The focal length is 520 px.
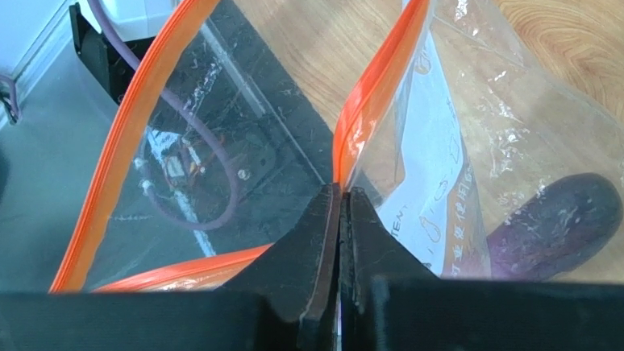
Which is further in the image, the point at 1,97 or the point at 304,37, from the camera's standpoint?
the point at 1,97

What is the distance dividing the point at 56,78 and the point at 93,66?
0.33 m

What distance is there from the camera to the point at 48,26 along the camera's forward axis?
68.9 centimetres

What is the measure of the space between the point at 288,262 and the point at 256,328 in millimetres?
53

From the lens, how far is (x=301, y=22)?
1.547ft

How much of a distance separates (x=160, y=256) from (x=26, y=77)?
0.37 m

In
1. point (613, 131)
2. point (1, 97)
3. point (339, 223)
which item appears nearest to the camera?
point (339, 223)

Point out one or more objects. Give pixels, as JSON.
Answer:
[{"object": "purple eggplant", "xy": [556, 225]}]

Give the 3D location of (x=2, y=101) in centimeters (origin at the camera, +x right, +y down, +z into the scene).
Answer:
(-41.0, -10.0, 70.2)

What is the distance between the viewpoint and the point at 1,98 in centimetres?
70.2

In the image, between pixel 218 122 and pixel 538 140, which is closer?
pixel 538 140

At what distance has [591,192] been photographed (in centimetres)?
32.2

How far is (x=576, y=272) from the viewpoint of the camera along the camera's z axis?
32.3cm

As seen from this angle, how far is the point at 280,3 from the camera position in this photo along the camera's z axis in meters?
0.49

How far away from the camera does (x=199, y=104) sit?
0.49 meters

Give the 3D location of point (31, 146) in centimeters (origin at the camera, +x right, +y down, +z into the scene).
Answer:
(-35.5, -3.7, 67.4)

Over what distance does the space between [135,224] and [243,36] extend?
0.22 metres

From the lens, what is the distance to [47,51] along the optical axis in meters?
0.69
